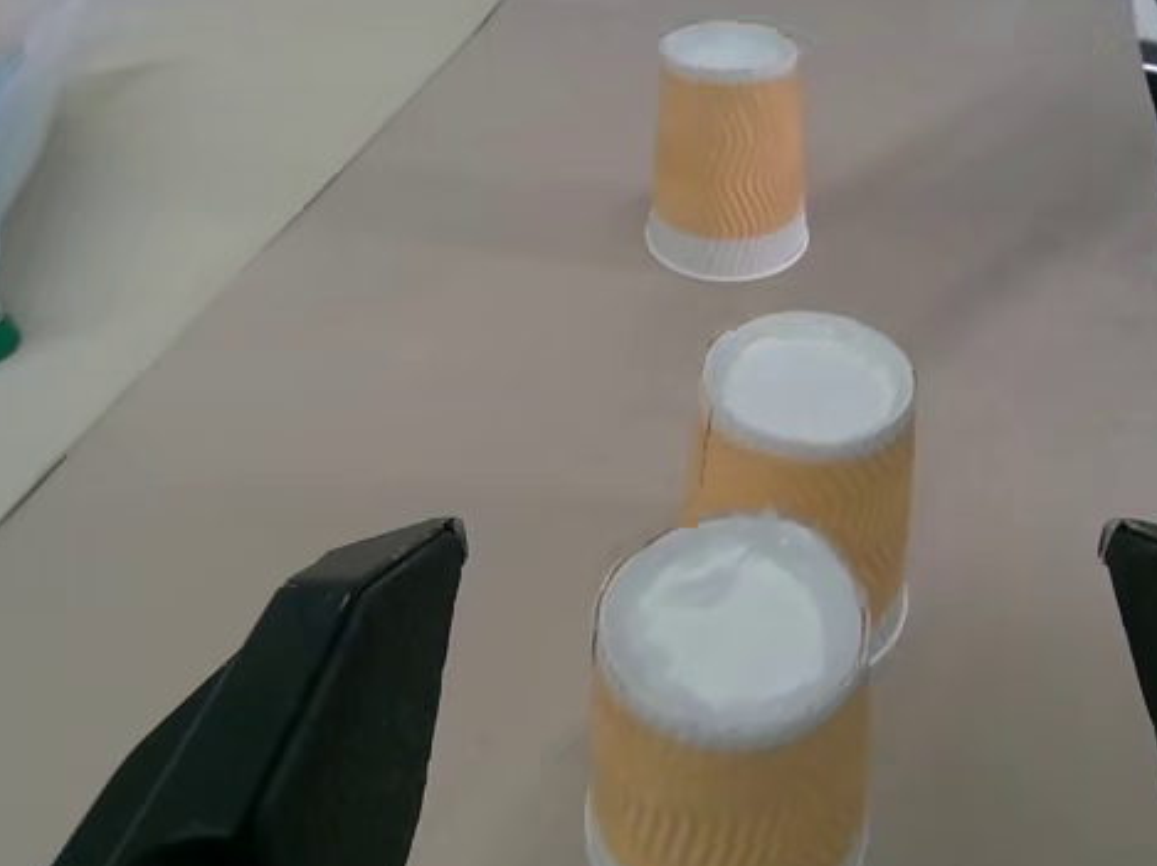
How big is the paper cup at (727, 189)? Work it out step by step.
Real size ≈ 9.8 cm
Opposite edges: (727, 23), (727, 280)
Size in pixels = 280 - 23 = 257 px
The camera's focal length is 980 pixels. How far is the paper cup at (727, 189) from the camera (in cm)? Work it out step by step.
Distance = focal length · real size / size in pixels = 980 · 9.8 / 257 = 37.4 cm
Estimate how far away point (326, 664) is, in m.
0.070
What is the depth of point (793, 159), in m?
0.385
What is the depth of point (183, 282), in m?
0.406
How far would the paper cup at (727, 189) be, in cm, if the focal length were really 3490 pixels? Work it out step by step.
Distance = focal length · real size / size in pixels = 3490 · 9.8 / 257 = 133.1 cm
